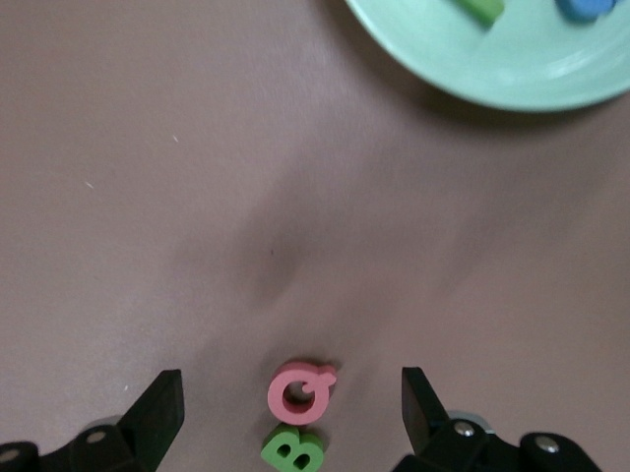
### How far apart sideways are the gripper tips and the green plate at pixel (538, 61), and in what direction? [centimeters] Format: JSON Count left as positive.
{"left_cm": -11.6}

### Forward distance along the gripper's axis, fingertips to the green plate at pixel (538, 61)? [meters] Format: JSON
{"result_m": 0.030}

